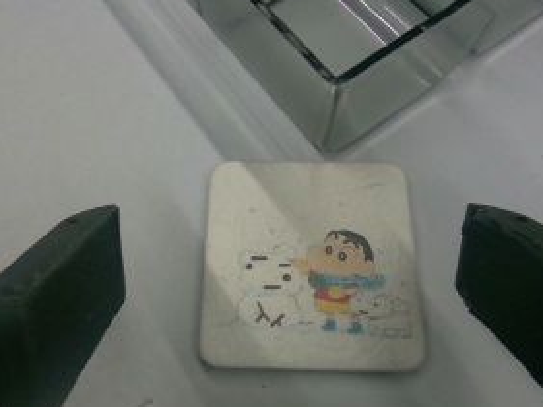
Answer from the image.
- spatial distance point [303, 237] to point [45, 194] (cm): 8.2
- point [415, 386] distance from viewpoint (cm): 11.2
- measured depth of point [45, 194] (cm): 13.0
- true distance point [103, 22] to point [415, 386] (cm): 15.8
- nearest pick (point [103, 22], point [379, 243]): point [379, 243]
